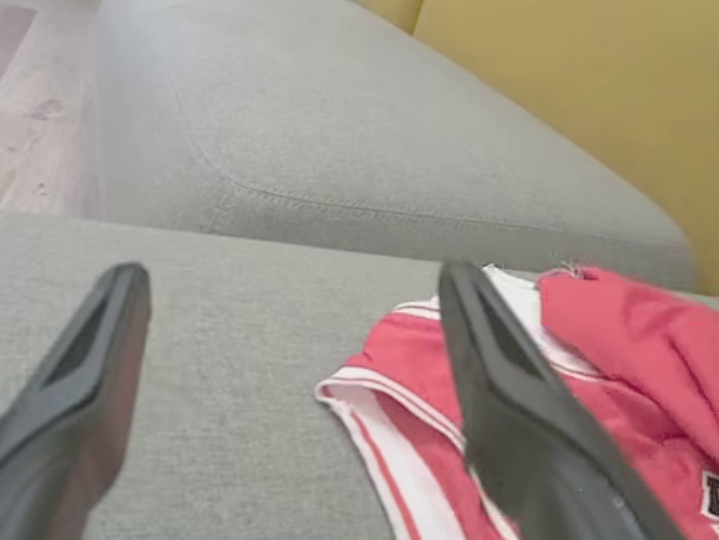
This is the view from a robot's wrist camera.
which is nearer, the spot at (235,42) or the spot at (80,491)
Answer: The spot at (80,491)
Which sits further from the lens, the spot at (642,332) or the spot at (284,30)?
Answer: The spot at (284,30)
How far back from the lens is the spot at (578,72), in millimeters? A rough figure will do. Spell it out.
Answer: One thousand seventy-nine millimetres
